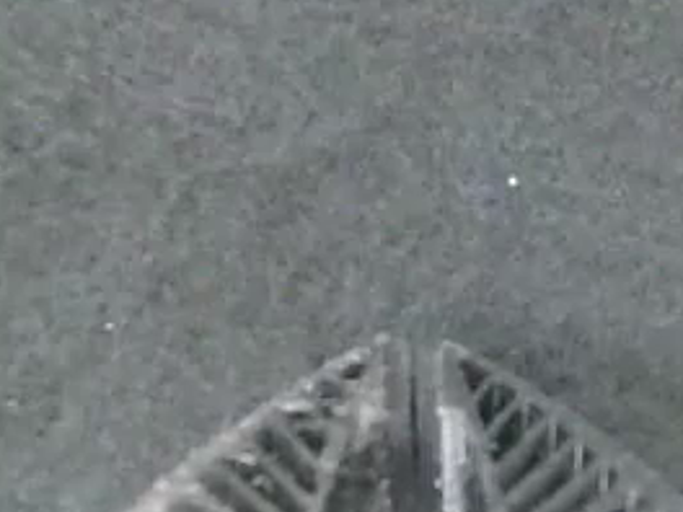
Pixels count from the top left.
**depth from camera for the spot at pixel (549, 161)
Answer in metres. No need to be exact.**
Estimated at 0.14m.

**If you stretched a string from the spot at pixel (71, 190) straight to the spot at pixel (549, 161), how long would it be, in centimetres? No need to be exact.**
I'd say 6cm.

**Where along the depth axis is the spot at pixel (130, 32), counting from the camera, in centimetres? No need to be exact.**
Close to 14cm.

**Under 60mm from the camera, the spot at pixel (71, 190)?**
no

